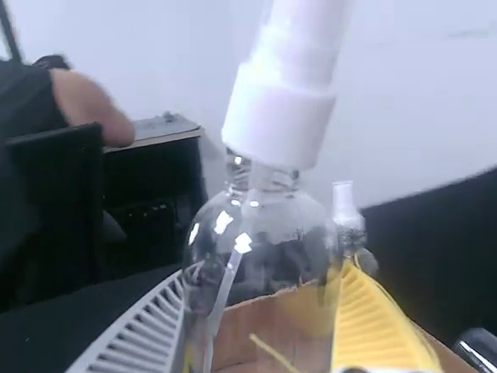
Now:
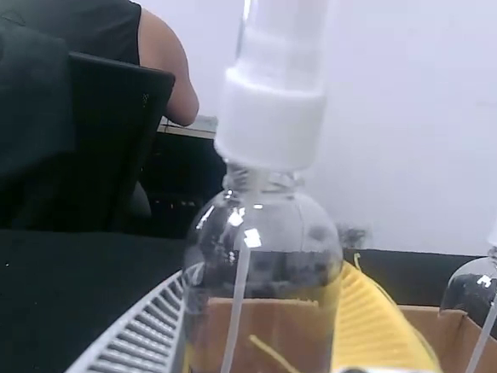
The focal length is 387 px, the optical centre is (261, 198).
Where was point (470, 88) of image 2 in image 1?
[368, 35]
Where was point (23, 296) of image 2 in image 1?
[46, 353]
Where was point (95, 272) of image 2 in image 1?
[93, 316]
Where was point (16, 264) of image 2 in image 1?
[32, 330]
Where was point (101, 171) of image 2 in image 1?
[70, 221]
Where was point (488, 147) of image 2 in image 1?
[396, 85]
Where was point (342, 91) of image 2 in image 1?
hidden
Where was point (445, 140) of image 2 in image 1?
[361, 87]
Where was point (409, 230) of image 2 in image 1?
[356, 172]
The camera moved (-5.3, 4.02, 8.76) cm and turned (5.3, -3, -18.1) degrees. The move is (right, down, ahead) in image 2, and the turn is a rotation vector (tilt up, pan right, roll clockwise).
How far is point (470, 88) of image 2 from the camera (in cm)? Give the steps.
Match in image 1: (368, 35)
Lens distortion: small
With the camera's turn undone = (368, 35) rotated by (-5.3, 3, 18.1) degrees = (426, 116)
Parallax in x = 426 - 470 = -44 px
Pixels from centre = 426 - 261 = 165 px
Depth = (focal length × move right - pixels from centre × move ahead) / parallax = (387 × (-5.3) - 165 × 8.76) / (-44) = (-2051.1 - 1445.4) / (-44) = -3496.5 / (-44) = 79.5 cm
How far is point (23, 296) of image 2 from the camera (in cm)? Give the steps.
Match in image 1: (46, 353)
Lens distortion: small
With the camera's turn undone = (46, 353) rotated by (-5.3, 3, 18.1) degrees = (22, 317)
Parallax in y = 317 - 296 = 21 px
Pixels from centre = 317 - 198 = 119 px
Depth = (focal length × move down - pixels from centre × move ahead) / parallax = (387 × 4.02 - 119 × 8.76) / 21 = (1555.74 - 1042.44) / 21 = 513.3 / 21 = 24.4 cm
